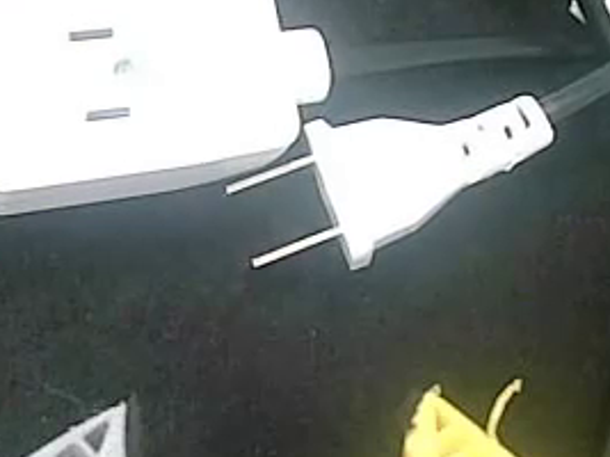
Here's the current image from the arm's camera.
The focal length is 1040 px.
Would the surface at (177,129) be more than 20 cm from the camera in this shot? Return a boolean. False
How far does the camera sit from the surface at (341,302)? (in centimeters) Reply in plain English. 17.4 cm.
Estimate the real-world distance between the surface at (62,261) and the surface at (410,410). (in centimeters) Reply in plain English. Roughly 6.3 cm in a straight line.
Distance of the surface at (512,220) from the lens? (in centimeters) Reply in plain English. The depth is 18.5 cm.
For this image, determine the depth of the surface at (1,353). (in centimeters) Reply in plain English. About 15.9 cm.
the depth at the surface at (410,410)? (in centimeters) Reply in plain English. 17.4 cm, roughly.
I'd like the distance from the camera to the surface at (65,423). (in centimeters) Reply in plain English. 15.9 cm or so.
